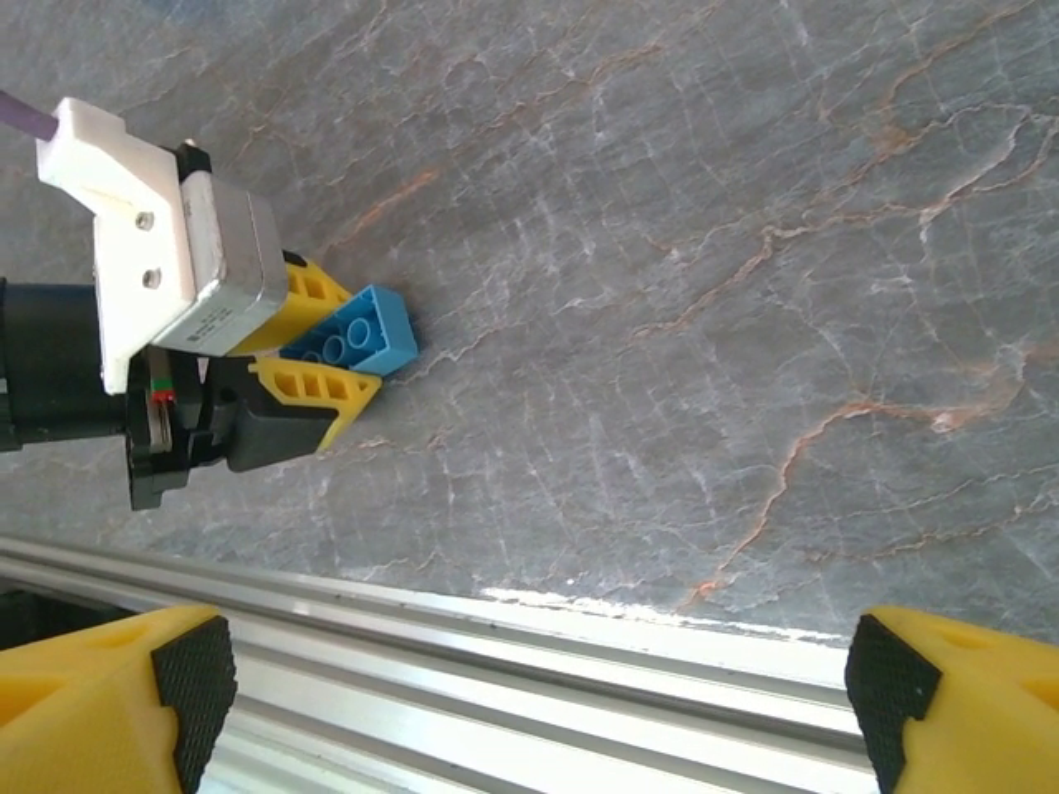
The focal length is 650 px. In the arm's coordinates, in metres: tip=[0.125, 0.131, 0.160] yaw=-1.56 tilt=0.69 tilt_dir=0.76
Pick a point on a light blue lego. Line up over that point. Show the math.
Light blue lego: at (366, 338)
Going straight down, the gripper lands at: (752, 503)
Gap right in the picture ≈ -0.153 m
Gap up in the picture ≈ 0.065 m
Picture right, in the arm's axes = (cos(yaw), sin(yaw)) = (cos(-1.56), sin(-1.56)) = (0.011, -1.000)
Picture up, in the arm's axes = (-sin(yaw), cos(yaw)) = (1.000, 0.011)
Move = gap right × picture right + gap up × picture up = -0.153 × (0.011, -1.000) + 0.065 × (1.000, 0.011) = (0.063, 0.154) m
Target = tip + move = (0.125, 0.131) + (0.063, 0.154) = (0.188, 0.285) m
Length of the move = √(0.063² + 0.154²) = 0.166 m
Lined up to begin with (within 0.02 m)? 0.166 ≥ 0.02, so no
